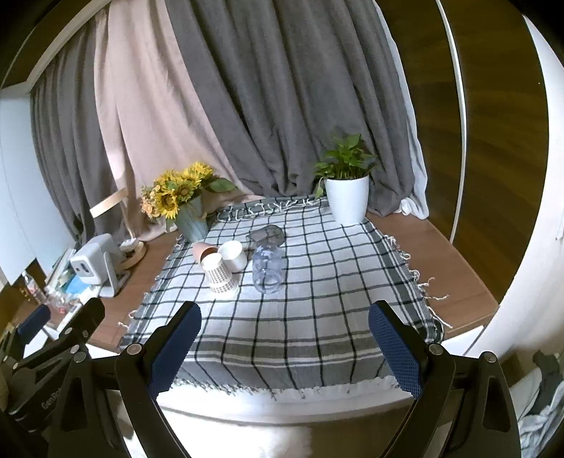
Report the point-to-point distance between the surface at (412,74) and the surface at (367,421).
roughly 101.6 cm
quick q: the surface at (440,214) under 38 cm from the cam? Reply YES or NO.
NO
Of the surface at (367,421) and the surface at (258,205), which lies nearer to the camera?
the surface at (367,421)
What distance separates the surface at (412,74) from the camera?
roughly 45.2 cm
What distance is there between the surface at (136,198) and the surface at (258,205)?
roughly 58.1 cm
